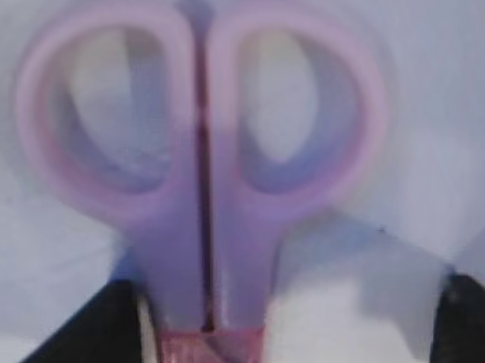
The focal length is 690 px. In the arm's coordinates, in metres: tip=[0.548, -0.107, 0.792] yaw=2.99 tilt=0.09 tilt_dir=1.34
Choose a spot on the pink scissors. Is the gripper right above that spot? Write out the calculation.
Pink scissors: at (209, 320)
Going straight down, the gripper lands at: (282, 297)
Gap right in the picture ≈ -0.012 m
Gap up in the picture ≈ 0.001 m
Picture right, in the arm's axes = (cos(yaw), sin(yaw)) = (cos(2.99), sin(2.99)) = (-0.989, 0.151)
Picture up, in the arm's axes = (-sin(yaw), cos(yaw)) = (-0.151, -0.989)
Move = gap right * picture right + gap up * picture up = -0.012 * (-0.989, 0.151) + 0.001 * (-0.151, -0.989) = (0.012, -0.003) m
Goal = tip + move = (0.548, -0.107) + (0.012, -0.003) = (0.560, -0.110) m
Length of the move = sqrt(0.012^2 + (-0.003)^2) = 0.012 m
Lined up (within 0.02 m)? 0.012 < 0.02, so yes
